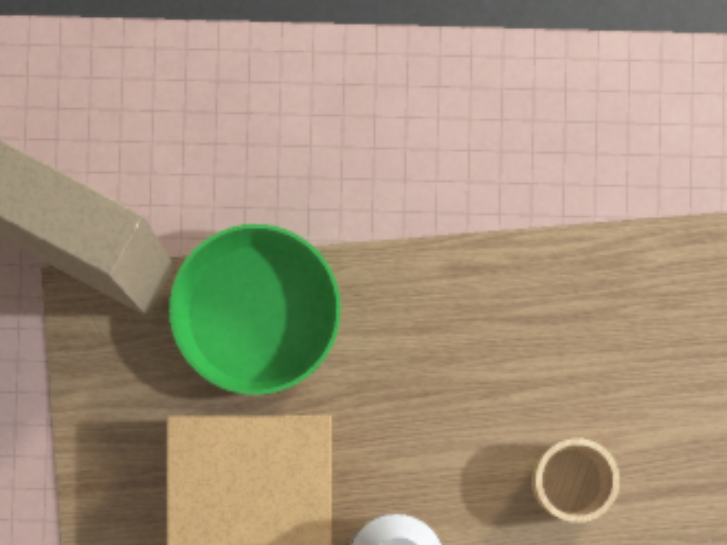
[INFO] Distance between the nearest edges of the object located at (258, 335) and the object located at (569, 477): 15 cm
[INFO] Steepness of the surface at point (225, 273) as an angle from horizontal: 1 degree
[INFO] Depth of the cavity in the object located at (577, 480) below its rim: 4 cm
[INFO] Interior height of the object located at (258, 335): 3 cm
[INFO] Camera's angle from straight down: 7 degrees
